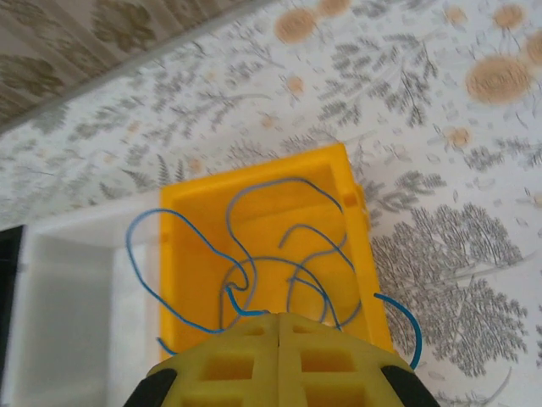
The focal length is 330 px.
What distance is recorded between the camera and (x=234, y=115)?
0.310 m

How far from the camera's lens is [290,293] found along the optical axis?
244 millimetres

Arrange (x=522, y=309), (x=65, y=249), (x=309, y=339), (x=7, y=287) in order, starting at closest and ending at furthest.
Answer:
(x=309, y=339) < (x=522, y=309) < (x=65, y=249) < (x=7, y=287)

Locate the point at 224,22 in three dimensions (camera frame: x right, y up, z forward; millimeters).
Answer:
(-52, 194, 352)

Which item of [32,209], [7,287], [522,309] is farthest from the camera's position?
[32,209]

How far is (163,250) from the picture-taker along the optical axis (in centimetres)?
20.1

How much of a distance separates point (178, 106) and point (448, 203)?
0.263 metres

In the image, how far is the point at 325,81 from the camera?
0.945ft

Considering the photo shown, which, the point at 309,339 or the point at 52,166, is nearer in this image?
the point at 309,339

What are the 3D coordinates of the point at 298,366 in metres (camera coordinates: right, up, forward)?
(0.005, -0.032, 0.064)

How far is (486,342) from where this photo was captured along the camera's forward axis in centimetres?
20.0

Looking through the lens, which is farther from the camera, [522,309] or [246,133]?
[246,133]

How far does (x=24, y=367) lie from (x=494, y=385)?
297 millimetres

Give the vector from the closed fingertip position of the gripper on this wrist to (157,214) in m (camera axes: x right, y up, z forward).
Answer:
(-0.075, 0.029, 0.118)

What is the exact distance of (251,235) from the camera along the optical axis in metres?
0.266

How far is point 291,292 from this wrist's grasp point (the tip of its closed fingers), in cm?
15.4

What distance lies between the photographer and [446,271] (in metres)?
0.218

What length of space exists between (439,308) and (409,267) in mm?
31

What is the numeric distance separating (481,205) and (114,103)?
0.369m

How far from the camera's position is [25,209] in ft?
1.209

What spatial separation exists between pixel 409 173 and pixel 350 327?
0.389 ft

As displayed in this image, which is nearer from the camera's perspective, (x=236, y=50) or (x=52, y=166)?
(x=236, y=50)

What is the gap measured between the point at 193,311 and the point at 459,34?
0.288 metres

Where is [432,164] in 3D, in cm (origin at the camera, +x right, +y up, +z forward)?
(11.6, 2.8, 23.9)

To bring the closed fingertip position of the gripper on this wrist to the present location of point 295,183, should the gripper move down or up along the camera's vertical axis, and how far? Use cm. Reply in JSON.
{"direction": "up", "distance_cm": 4.8}

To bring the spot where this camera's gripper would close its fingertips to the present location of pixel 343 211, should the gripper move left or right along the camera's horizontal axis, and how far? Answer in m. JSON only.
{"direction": "right", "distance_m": 0.036}

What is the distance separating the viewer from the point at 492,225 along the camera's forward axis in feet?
0.709
